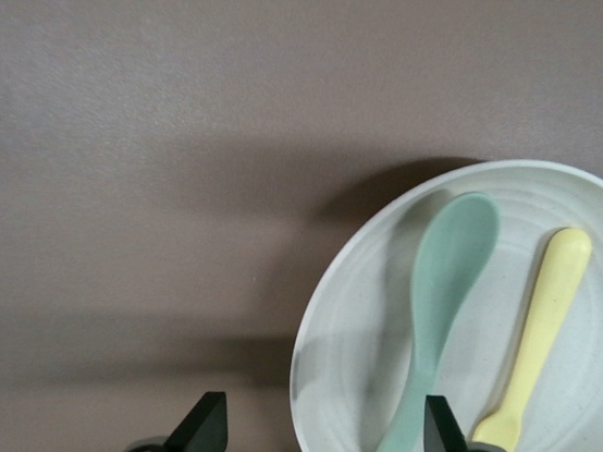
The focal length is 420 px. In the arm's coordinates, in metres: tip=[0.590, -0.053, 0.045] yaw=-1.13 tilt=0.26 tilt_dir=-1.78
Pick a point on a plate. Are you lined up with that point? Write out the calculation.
Plate: pixel (595, 387)
Spot straight below the gripper: (313, 380)
Gap right in the picture: about 0.164 m
Gap up in the picture: about -0.030 m
Picture right, in the arm's axes = (cos(yaw), sin(yaw)) = (cos(-1.13), sin(-1.13)) = (0.427, -0.904)
Picture up, in the arm's axes = (-sin(yaw), cos(yaw)) = (0.904, 0.427)
Move = gap right * picture right + gap up * picture up = 0.164 * (0.427, -0.904) + (-0.030) * (0.904, 0.427) = (0.043, -0.161) m
New position = tip + move = (0.590, -0.053) + (0.043, -0.161) = (0.633, -0.214) m
Distance to move = sqrt(0.043^2 + (-0.161)^2) = 0.167 m
Lined up (within 0.02 m)? 0.167 >= 0.02, so no
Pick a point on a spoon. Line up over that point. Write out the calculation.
Spoon: pixel (458, 242)
Spot straight below the gripper: (313, 380)
Gap right in the picture: about 0.066 m
Gap up in the picture: about 0.064 m
Picture right, in the arm's axes = (cos(yaw), sin(yaw)) = (cos(-1.13), sin(-1.13)) = (0.427, -0.904)
Picture up, in the arm's axes = (-sin(yaw), cos(yaw)) = (0.904, 0.427)
Move = gap right * picture right + gap up * picture up = 0.066 * (0.427, -0.904) + 0.064 * (0.904, 0.427) = (0.086, -0.032) m
New position = tip + move = (0.590, -0.053) + (0.086, -0.032) = (0.676, -0.085) m
Distance to move = sqrt(0.086^2 + (-0.032)^2) = 0.092 m
Lined up already (within 0.02 m)? 0.092 >= 0.02, so no
